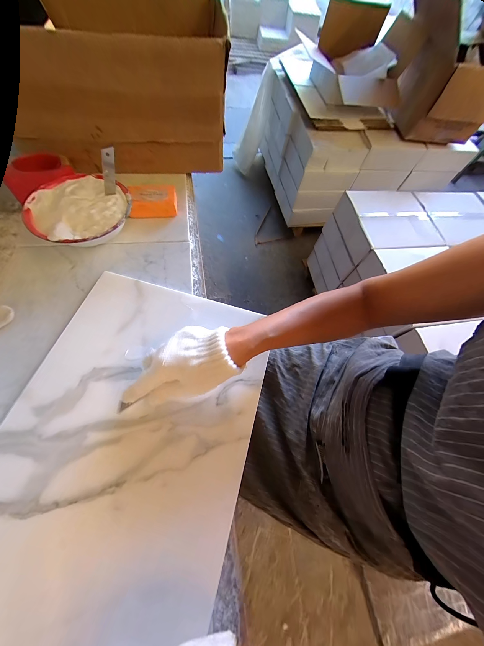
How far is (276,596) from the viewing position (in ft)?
2.676

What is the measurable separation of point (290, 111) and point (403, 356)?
1.488m

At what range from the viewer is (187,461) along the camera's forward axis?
27.9 cm

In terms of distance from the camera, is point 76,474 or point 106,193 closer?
point 76,474

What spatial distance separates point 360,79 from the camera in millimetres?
1004

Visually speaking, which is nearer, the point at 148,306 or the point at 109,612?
the point at 109,612

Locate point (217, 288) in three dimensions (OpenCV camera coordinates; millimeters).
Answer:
(-141, -201, 1300)

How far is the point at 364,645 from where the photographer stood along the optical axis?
78.5cm

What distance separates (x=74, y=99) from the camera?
40.3cm

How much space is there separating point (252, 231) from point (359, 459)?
4.740 ft

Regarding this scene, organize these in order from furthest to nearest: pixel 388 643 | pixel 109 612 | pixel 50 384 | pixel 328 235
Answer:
pixel 328 235
pixel 388 643
pixel 50 384
pixel 109 612

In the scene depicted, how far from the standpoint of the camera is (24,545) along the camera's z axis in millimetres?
235

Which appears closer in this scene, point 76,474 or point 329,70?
point 76,474

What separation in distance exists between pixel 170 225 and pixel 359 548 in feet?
2.010

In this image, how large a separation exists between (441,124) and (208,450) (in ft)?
4.996

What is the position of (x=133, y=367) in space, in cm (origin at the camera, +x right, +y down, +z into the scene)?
(-15.6, 6.4, 32.2)

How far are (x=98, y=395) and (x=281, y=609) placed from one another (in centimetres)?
110.4

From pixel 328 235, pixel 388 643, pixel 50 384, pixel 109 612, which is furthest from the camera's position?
pixel 328 235

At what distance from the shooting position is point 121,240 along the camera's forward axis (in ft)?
1.416

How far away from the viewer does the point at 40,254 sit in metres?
0.404

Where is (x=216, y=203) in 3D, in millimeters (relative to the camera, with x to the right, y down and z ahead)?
(-180, -831, 1559)

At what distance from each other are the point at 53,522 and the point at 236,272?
4.121 feet

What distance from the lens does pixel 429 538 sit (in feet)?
0.640
